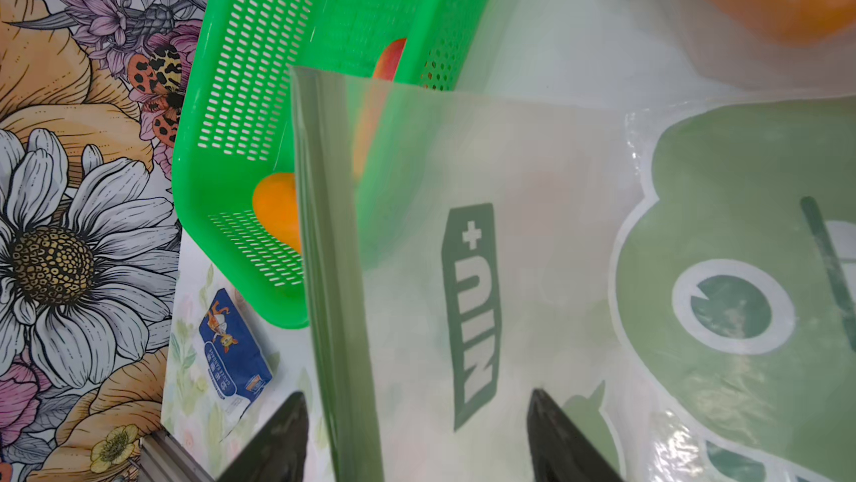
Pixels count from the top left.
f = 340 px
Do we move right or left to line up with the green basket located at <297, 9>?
left
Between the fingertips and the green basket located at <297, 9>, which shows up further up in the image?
the green basket located at <297, 9>
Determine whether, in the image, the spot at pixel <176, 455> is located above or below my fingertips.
below
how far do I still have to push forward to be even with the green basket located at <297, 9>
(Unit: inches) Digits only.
13.3
